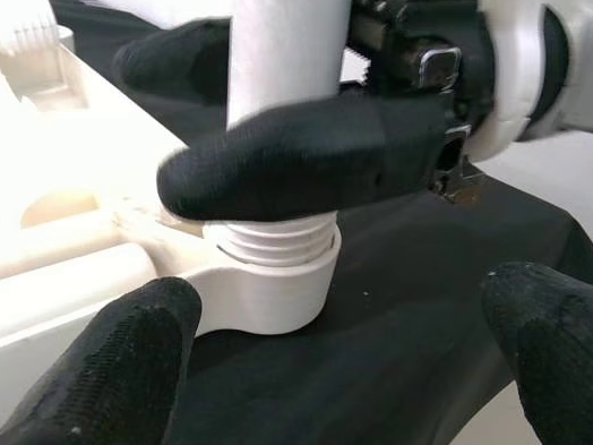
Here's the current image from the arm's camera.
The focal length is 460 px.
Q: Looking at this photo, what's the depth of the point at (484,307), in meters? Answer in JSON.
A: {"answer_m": 0.093}
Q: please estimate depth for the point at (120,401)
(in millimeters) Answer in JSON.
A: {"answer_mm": 62}
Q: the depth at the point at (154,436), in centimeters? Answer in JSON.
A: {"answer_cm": 7.1}
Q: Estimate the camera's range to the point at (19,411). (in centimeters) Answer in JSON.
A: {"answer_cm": 6.1}
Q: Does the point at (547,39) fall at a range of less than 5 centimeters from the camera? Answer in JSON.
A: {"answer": false}
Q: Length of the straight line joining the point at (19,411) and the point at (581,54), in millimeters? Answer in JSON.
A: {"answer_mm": 163}
